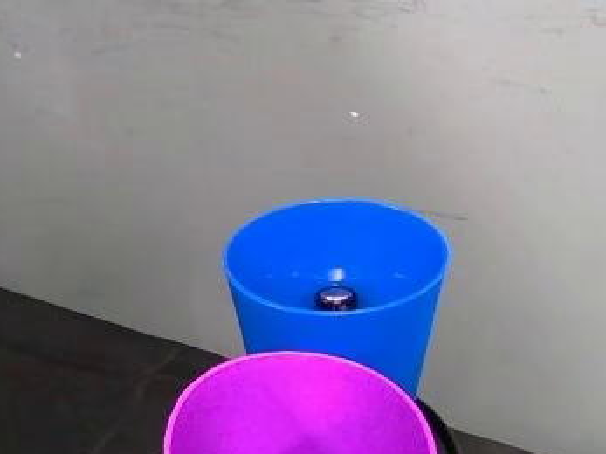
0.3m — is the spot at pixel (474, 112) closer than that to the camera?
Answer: No.
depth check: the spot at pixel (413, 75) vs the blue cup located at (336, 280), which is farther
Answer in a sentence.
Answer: The farther one is the spot at pixel (413, 75).
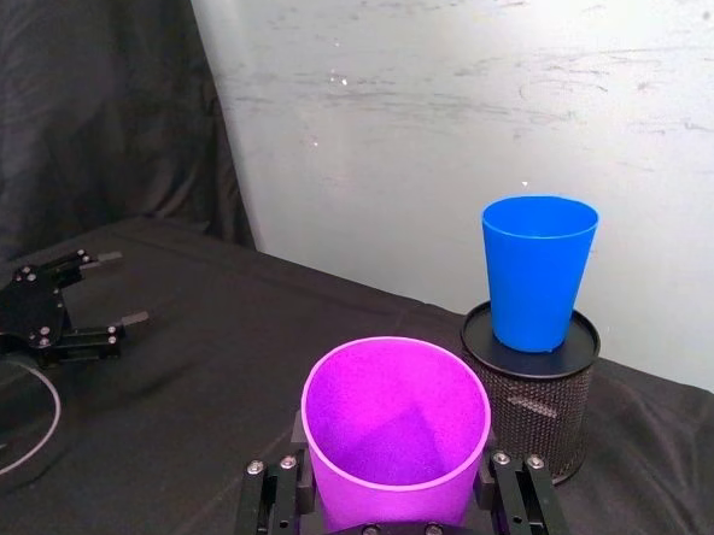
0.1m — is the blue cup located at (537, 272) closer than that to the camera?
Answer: No.
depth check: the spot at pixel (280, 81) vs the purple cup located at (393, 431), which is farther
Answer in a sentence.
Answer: The farther one is the spot at pixel (280, 81).
